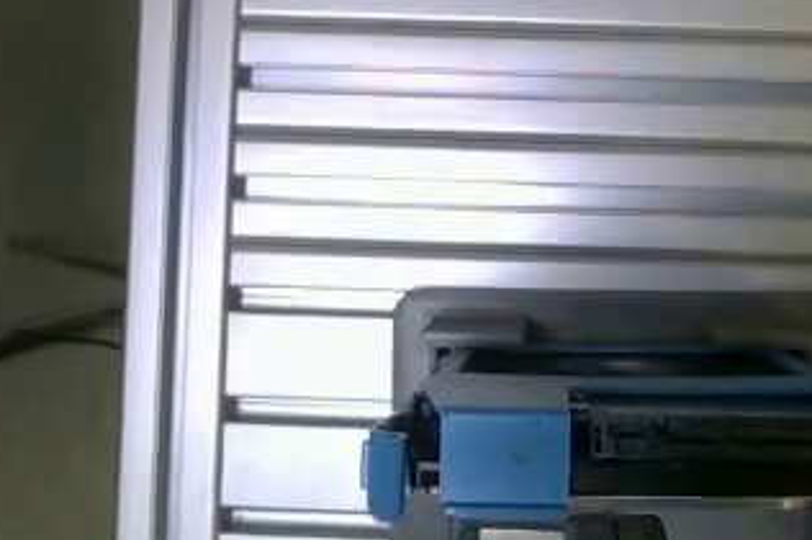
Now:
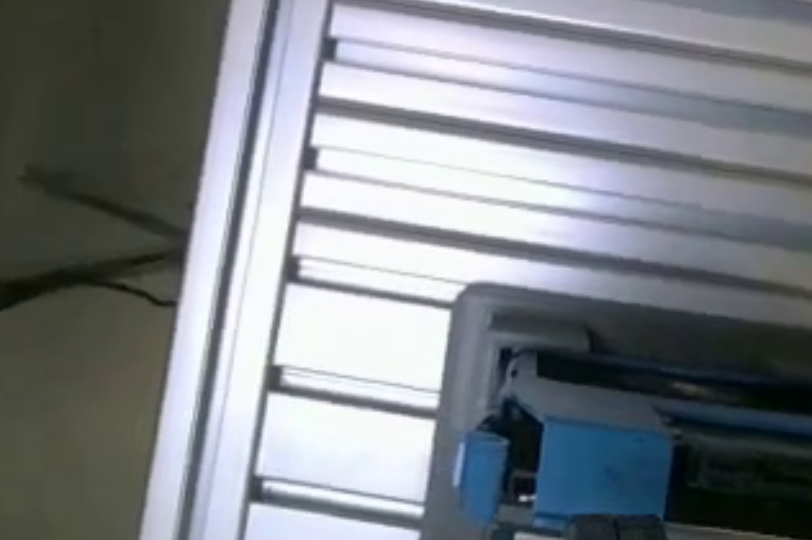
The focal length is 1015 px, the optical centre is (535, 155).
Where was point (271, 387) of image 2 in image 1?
[226, 417]
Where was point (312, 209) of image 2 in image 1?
[245, 237]
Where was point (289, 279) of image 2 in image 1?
[231, 308]
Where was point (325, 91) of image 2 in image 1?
[243, 118]
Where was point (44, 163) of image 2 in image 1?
[22, 228]
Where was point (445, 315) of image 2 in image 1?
[388, 323]
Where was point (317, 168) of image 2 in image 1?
[246, 196]
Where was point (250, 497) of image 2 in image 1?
[220, 528]
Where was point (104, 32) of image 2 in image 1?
[65, 91]
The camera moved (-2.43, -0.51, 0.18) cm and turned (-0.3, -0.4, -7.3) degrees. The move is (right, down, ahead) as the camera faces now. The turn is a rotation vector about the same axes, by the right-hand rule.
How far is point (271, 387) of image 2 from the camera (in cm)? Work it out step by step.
In image 1: (226, 417)
Lens distortion: small
Without the rotation = (226, 417) rotated by (0.3, 0.4, 7.3) degrees = (204, 370)
Parallax in x = 204 - 271 = -67 px
Pixels from centre = 204 - 535 = -331 px
Depth = (focal length * move right - pixels from centre * move ahead) / parallax = (1015 * (-2.43) - (-331) * 0.18) / (-67) = (-2466.45 - (-59.58)) / (-67) = -2406.87 / (-67) = 35.9 cm
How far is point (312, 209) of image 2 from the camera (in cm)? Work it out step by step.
In image 1: (245, 237)
Lens distortion: small
Without the rotation = (245, 237) rotated by (0.3, 0.4, 7.3) degrees = (245, 195)
Parallax in x = 245 - 312 = -67 px
Pixels from centre = 245 - 535 = -290 px
Depth = (focal length * move right - pixels from centre * move ahead) / parallax = (1015 * (-2.43) - (-290) * 0.18) / (-67) = (-2466.45 - (-52.2)) / (-67) = -2414.25 / (-67) = 36.0 cm
